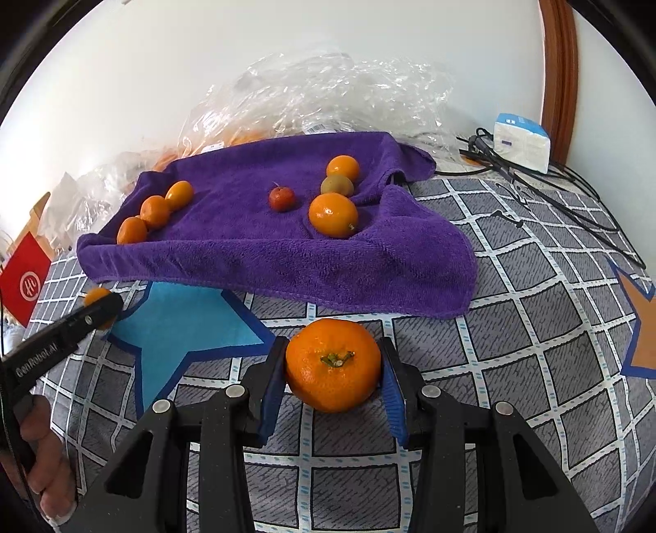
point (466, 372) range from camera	11 cm.
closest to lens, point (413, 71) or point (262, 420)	Point (262, 420).
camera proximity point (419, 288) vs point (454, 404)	Point (454, 404).
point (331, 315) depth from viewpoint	14 cm.
